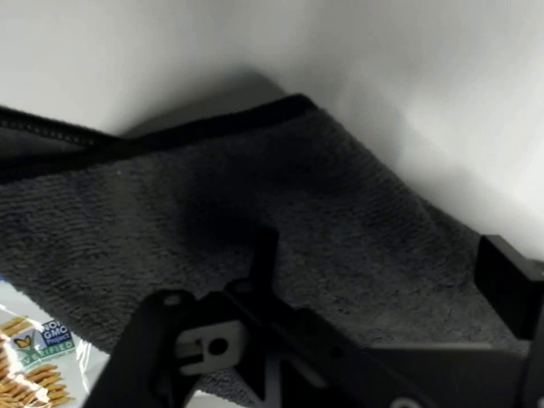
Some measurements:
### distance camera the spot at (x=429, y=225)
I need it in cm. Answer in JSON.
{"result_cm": 18.5}

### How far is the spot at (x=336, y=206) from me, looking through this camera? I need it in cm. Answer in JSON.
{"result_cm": 17.4}

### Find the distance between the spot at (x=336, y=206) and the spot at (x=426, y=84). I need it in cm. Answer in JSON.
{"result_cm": 6.9}

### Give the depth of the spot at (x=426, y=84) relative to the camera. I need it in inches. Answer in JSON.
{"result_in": 7.1}

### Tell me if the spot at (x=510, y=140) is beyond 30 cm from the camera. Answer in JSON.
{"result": false}

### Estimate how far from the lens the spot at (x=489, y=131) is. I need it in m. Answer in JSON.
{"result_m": 0.199}

